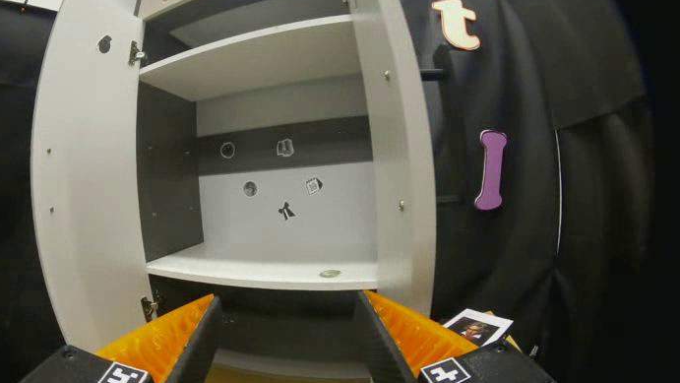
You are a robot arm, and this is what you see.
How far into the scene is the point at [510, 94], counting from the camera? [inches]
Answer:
32.6 inches
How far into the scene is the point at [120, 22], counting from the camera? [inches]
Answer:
14.7 inches
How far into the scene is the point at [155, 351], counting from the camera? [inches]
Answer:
3.1 inches
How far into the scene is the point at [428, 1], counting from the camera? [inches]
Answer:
31.3 inches
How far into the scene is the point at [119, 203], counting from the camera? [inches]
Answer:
17.7 inches
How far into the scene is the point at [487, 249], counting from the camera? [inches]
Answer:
35.5 inches
